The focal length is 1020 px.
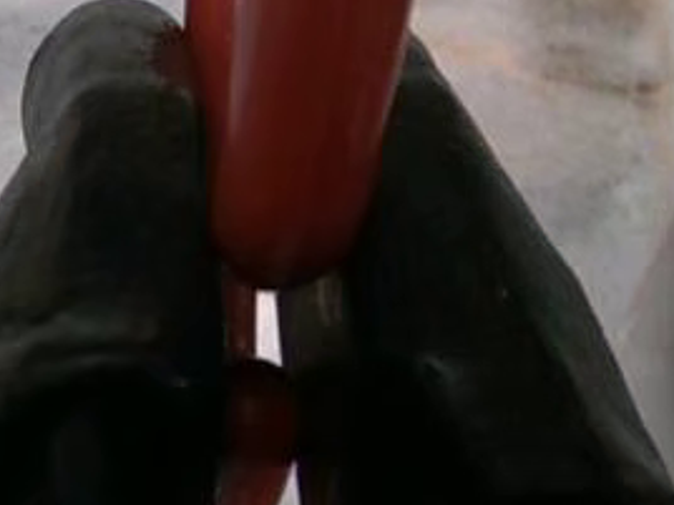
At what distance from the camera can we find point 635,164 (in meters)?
0.727

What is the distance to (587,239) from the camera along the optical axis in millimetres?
727

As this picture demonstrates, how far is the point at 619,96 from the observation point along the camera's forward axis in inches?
28.04

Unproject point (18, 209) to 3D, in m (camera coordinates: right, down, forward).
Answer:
(-0.020, -0.003, 0.062)

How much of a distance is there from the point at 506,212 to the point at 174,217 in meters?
0.021

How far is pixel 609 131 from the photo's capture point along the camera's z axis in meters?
0.717

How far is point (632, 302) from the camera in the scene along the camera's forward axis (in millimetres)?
750

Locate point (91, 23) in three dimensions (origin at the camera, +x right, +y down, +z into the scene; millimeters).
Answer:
(-21, -19, 83)

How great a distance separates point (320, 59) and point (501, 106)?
0.647m

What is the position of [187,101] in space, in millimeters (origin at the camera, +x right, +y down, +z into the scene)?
(-10, -11, 70)

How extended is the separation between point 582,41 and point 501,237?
66.6cm

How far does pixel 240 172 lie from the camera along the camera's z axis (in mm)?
62

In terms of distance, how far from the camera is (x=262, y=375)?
71 mm

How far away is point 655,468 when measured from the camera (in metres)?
0.073

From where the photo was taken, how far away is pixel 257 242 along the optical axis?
64 mm
